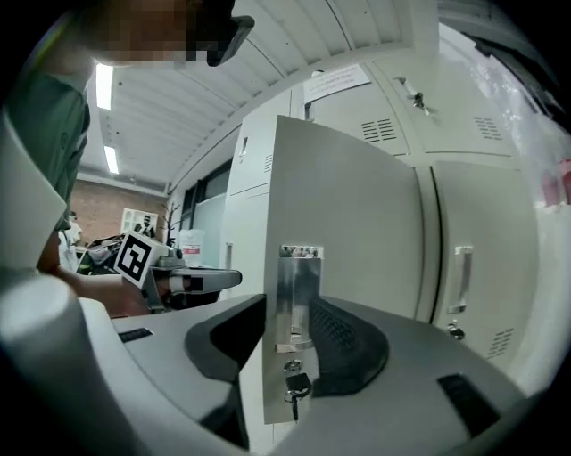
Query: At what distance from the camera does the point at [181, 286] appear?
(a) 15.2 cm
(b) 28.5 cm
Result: (a) 15.2 cm
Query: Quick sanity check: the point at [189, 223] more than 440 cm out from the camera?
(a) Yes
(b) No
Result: (b) No
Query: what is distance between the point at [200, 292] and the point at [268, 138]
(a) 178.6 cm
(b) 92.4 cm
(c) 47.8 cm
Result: (c) 47.8 cm
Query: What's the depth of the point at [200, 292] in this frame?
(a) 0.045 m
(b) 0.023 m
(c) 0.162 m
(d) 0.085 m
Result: (c) 0.162 m
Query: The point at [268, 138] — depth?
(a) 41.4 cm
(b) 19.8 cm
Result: (a) 41.4 cm
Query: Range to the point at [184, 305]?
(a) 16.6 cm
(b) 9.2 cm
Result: (a) 16.6 cm
